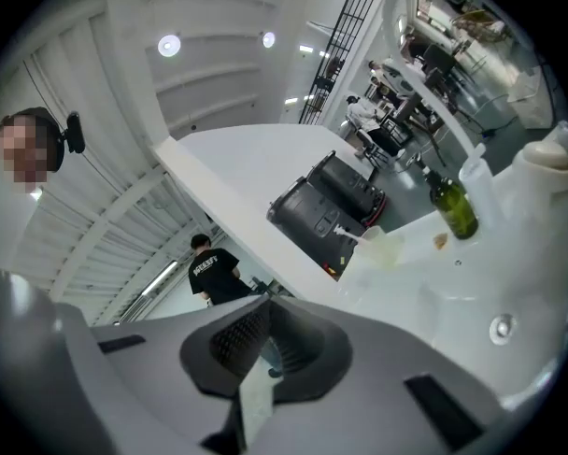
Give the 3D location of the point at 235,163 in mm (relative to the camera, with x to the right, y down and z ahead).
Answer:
(-847, -1160, 2311)

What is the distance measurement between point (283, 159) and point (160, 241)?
10.144ft

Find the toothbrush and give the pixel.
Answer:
[341, 231]

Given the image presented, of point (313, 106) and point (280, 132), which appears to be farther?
point (313, 106)

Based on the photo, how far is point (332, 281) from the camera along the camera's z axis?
966 mm

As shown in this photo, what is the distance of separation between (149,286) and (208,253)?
2.76 meters

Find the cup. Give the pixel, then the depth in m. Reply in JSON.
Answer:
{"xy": [399, 246], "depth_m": 0.328}

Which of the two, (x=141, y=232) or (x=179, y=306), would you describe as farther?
(x=179, y=306)

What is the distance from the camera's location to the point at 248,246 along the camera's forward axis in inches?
36.03

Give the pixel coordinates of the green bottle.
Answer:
(453, 207)

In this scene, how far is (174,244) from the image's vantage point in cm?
261.4

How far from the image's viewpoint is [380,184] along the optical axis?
2347 mm

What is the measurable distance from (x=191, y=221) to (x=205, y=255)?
2.09m

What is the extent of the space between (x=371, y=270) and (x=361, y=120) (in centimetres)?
313.8

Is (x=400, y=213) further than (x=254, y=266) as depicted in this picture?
No

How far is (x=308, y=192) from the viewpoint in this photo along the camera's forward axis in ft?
4.63

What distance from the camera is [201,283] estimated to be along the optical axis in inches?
46.67

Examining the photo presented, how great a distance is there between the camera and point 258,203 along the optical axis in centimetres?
211.1

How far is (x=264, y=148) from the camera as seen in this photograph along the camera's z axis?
263.5cm

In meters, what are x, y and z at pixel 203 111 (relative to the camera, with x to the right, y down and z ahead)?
(-3.033, -4.526, 4.039)
